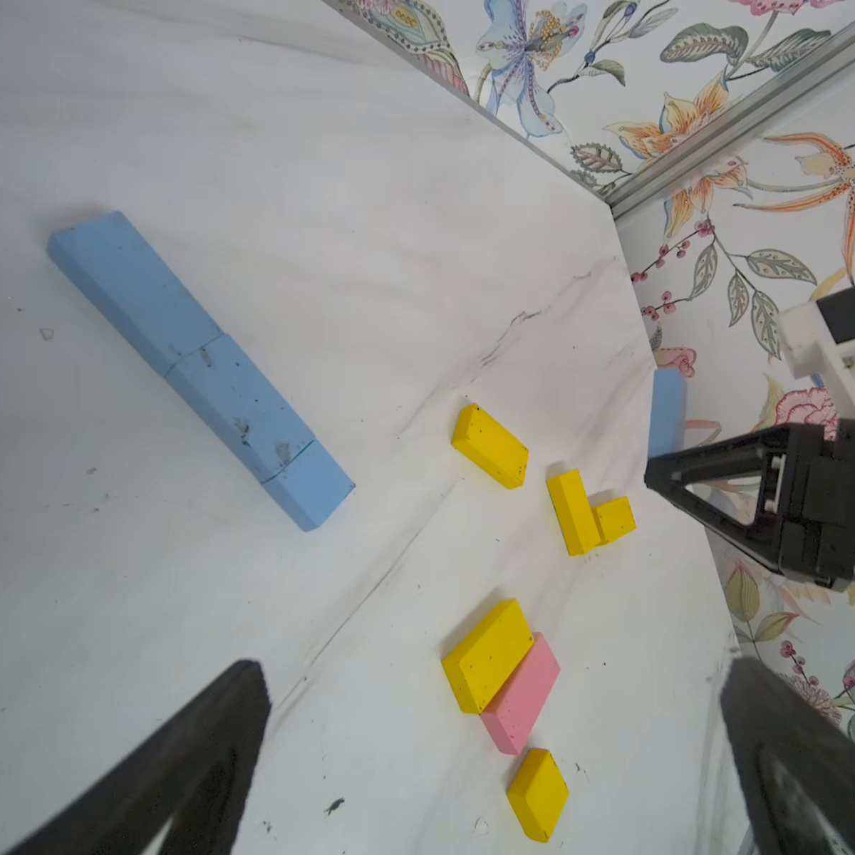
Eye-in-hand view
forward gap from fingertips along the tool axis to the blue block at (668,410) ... 210 millimetres
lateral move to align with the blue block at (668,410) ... right by 108 millimetres
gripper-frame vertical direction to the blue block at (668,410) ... down
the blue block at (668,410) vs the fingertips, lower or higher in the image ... higher
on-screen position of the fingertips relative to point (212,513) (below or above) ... below
